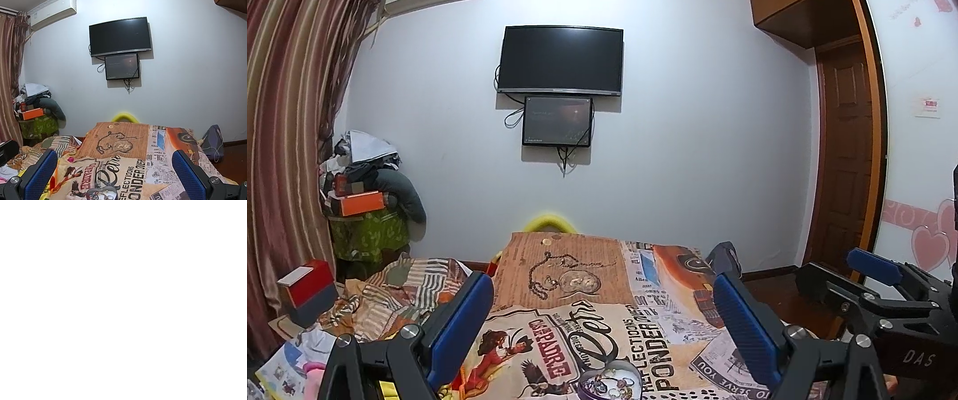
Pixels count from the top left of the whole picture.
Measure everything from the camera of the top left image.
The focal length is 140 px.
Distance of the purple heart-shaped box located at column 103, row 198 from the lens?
Roughly 33.8 centimeters from the viewpoint.
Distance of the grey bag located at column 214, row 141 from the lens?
Roughly 128.3 centimeters from the viewpoint.
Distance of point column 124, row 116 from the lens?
Roughly 169.6 centimeters from the viewpoint.
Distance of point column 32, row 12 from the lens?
Roughly 164.8 centimeters from the viewpoint.
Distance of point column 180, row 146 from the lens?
Roughly 75.5 centimeters from the viewpoint.
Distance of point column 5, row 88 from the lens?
Roughly 141.4 centimeters from the viewpoint.
